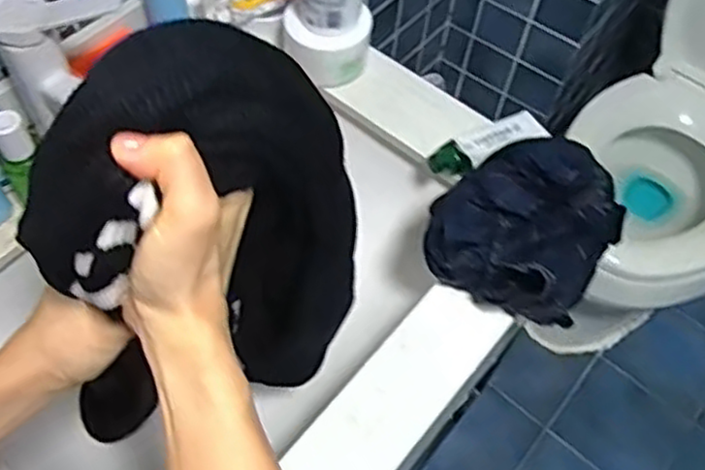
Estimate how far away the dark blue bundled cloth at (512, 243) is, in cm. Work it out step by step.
Opposite edges: (571, 140), (477, 304)
Real size ≈ 15.8 cm
Apparent size = √((571 − 477)² + (304 − 140)²) = 189 px
Focal length ≈ 710 px
Distance from the camera = focal length × real size / apparent size = 710 × 15.8 / 189 = 59.4 cm
